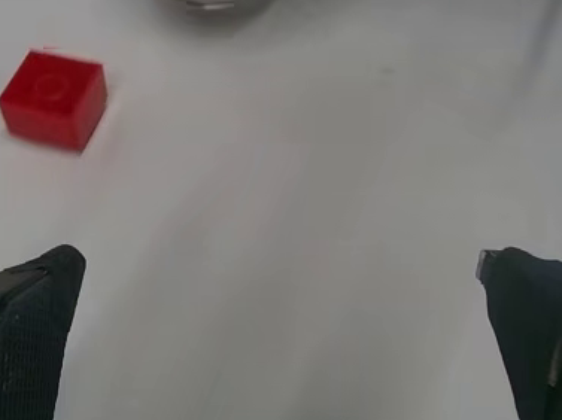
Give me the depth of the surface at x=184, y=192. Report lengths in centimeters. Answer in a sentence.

I'd estimate 22.8 centimetres.

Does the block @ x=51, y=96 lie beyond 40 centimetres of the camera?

No

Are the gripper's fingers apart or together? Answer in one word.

Apart

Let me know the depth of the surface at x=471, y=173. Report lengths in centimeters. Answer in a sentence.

The camera is 24.3 centimetres from the surface at x=471, y=173.

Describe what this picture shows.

A small red block sits on a pale surface at the upper left, with part of a shiny silvery object at the top edge and two dark gripper fingers at the lower sides.

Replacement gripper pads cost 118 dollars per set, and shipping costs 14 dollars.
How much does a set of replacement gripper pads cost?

A set of replacement gripper pads costs 118 dollars.

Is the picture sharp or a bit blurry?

The picture is a bit blurry, with soft edges and little fine detail.

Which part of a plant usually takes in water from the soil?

The roots

